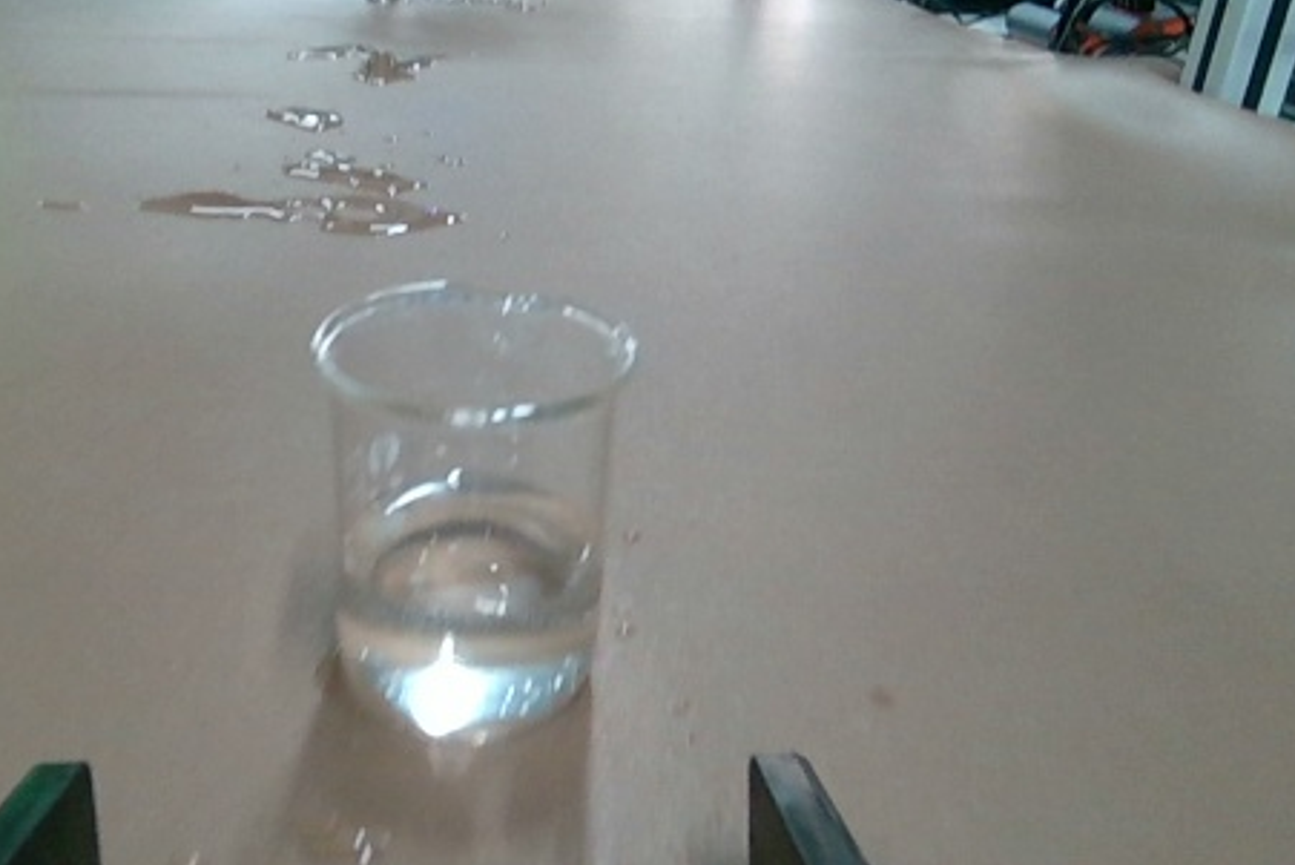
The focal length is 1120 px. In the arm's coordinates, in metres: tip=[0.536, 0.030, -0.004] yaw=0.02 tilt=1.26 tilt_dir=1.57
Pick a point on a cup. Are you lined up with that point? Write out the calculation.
Cup: at (472, 398)
Going straight down, the gripper lands at: (426, 810)
Error right in the picture ≈ 0.006 m
Error up in the picture ≈ 0.138 m
Picture right, in the arm's axes = (cos(yaw), sin(yaw)) = (cos(0.02), sin(0.02)) = (1.000, 0.020)
Picture up, in the arm's axes = (-sin(yaw), cos(yaw)) = (-0.020, 1.000)
Move = error right × picture right + error up × picture up = 0.006 × (1.000, 0.020) + 0.138 × (-0.020, 1.000) = (0.003, 0.138) m
New position = tip + move = (0.536, 0.030) + (0.003, 0.138) = (0.539, 0.168) m
Length of the move = √(0.003² + 0.138²) = 0.138 m
Lined up (within 0.02 m)? 0.138 ≥ 0.02, so no
